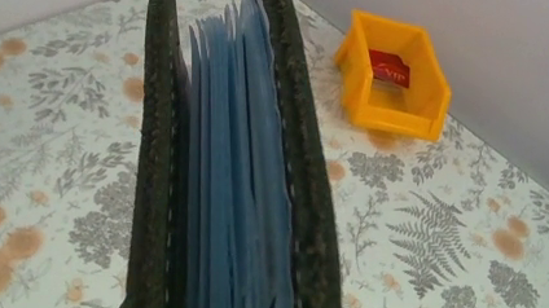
How far is the orange bin at pixel x=386, y=108 from me, looking through this camera, in centimetres?
Approx. 77.8 cm

With the gripper opened to 20 cm, will the orange bin at pixel x=386, y=108 fit between the fingers? Answer yes or no.
Yes

